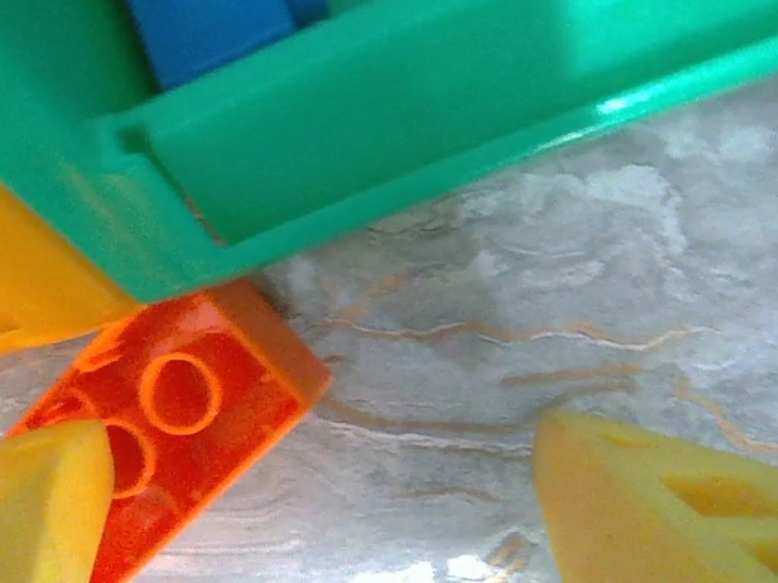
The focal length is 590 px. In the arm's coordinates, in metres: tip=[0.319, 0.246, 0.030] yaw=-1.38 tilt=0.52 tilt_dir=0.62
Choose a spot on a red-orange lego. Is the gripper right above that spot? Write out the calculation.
Red-orange lego: pixel (197, 384)
Where the gripper would land: (342, 416)
Gap right in the image ≈ -0.020 m
Gap up in the image ≈ 0.010 m
Image right, in the arm's axes = (cos(yaw), sin(yaw)) = (cos(-1.38), sin(-1.38)) = (0.190, -0.982)
Image up, in the arm's axes = (-sin(yaw), cos(yaw)) = (0.982, 0.190)
Move = gap right × image right + gap up × image up = -0.020 × (0.190, -0.982) + 0.010 × (0.982, 0.190) = (0.006, 0.022) m
Goal = tip + move = (0.319, 0.246) + (0.006, 0.022) = (0.325, 0.268) m
Length of the move = √(0.006² + 0.022²) = 0.023 m
Lined up (within 0.02 m)? 0.023 ≥ 0.02, so no
